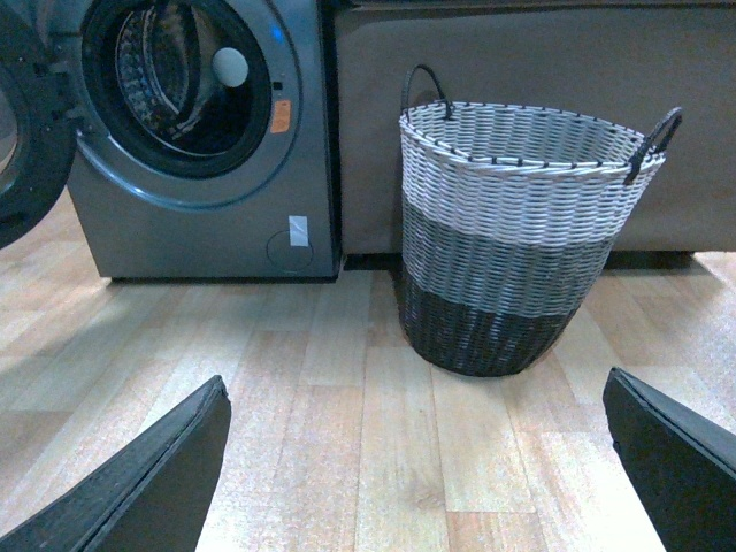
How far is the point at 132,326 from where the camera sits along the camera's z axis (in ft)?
3.333

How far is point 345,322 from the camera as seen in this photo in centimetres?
102.3

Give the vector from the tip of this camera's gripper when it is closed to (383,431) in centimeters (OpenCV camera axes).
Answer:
(1.7, 23.1, 67.1)

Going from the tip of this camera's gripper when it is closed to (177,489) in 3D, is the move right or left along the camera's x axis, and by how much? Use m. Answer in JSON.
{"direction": "left", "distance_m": 0.042}

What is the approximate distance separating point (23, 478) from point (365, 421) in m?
0.532

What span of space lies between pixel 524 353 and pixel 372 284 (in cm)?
44.1

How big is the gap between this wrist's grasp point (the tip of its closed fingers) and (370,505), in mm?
625

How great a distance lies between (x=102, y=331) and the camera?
0.997 meters

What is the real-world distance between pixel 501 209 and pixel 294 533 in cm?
53.5

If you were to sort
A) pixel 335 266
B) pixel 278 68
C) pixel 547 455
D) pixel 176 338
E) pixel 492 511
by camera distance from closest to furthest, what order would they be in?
pixel 492 511
pixel 547 455
pixel 278 68
pixel 176 338
pixel 335 266

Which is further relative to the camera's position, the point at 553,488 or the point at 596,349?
the point at 596,349

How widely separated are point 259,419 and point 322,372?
0.504 ft

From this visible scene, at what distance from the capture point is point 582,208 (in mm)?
660

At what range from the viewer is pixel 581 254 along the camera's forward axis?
700 millimetres

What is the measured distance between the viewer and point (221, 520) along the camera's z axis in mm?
628

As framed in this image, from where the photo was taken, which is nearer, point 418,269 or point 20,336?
point 418,269

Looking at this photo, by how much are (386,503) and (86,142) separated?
89.7 cm

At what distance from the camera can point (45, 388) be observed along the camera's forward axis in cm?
84.9

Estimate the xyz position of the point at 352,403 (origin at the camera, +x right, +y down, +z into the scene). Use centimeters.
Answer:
(-2.9, 21.9, 82.7)

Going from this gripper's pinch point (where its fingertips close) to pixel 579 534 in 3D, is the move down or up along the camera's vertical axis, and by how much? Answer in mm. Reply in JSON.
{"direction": "down", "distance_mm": 318}

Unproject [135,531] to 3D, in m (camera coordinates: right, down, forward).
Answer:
(-0.036, 0.039, 0.070)

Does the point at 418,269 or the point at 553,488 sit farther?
the point at 418,269

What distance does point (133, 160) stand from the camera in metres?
0.956

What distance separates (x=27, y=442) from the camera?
0.752m

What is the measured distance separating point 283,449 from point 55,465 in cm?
35.5

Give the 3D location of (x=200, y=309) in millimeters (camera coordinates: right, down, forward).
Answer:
(-391, 66, 1065)

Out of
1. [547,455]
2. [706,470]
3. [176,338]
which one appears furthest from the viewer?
[176,338]
